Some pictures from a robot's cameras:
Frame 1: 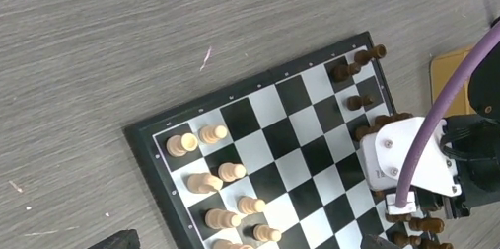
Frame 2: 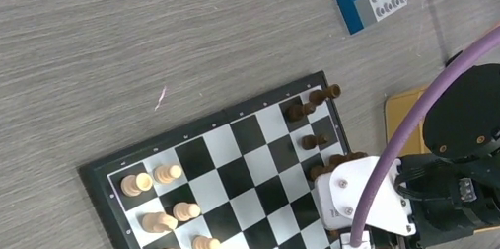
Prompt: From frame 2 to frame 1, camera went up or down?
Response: Down.

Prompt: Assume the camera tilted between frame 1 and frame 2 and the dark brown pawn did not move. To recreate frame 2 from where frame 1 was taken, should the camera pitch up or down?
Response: Up.

